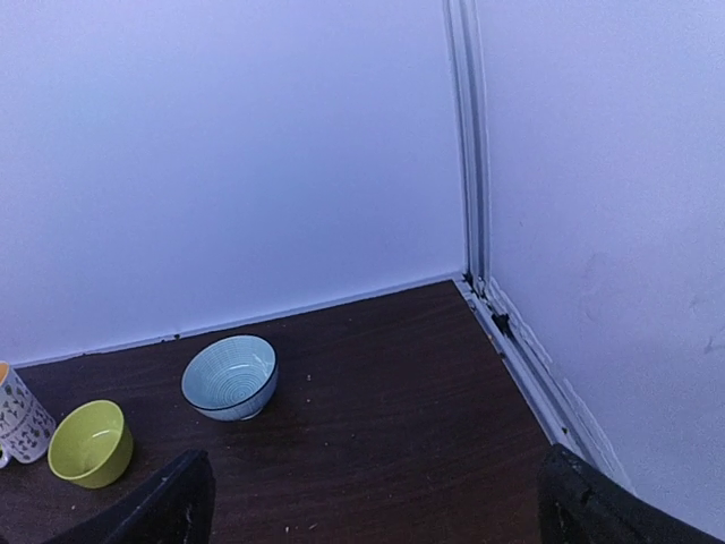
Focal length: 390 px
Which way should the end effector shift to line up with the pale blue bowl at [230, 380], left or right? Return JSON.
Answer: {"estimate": "left"}
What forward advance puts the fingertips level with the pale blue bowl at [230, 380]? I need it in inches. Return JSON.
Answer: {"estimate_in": 10.5}
